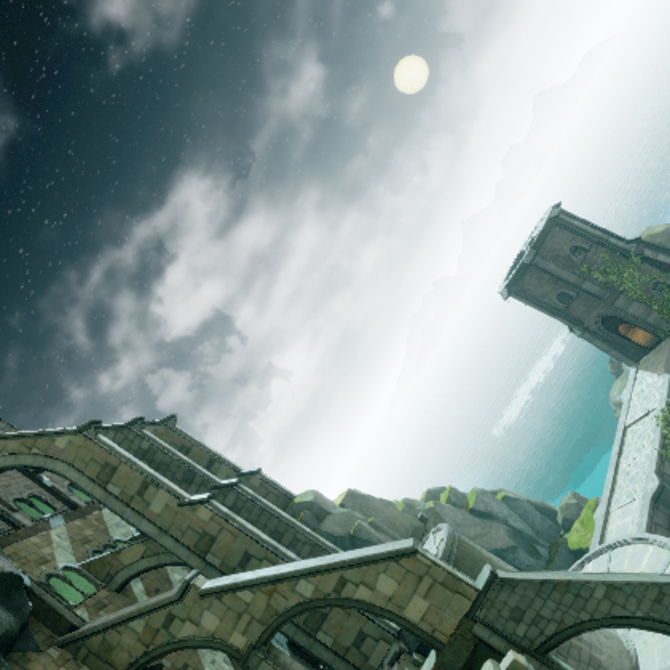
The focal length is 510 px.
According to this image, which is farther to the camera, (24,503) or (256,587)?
(24,503)

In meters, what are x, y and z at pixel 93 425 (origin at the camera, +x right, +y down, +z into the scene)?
(-10.85, 4.06, 21.77)

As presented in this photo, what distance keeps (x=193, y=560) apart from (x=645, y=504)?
21075 millimetres

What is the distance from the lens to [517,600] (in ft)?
50.8

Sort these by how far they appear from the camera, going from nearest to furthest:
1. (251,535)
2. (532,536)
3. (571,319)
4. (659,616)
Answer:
(659,616)
(251,535)
(532,536)
(571,319)

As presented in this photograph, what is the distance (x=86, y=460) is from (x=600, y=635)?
880 inches

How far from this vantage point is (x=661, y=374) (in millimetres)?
31726

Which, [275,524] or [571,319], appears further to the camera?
[571,319]

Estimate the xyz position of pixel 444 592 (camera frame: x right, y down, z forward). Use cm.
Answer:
(326, 792, 1567)

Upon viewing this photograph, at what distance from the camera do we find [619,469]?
98.2ft

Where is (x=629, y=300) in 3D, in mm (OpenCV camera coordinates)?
(18217, -2033, 33851)

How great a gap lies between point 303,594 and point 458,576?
485cm

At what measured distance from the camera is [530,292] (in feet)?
121

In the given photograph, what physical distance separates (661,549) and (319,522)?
15.5 metres

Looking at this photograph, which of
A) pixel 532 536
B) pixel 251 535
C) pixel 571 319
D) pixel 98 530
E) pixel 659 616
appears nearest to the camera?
pixel 659 616

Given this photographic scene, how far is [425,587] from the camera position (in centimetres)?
1574

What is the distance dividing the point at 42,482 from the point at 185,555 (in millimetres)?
10857

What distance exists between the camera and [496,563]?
857 inches

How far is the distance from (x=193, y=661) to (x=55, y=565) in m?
7.00

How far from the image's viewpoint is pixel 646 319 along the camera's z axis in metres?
33.7

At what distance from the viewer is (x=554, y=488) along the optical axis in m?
64.9

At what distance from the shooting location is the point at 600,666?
19.6m

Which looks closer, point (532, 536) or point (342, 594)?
point (342, 594)
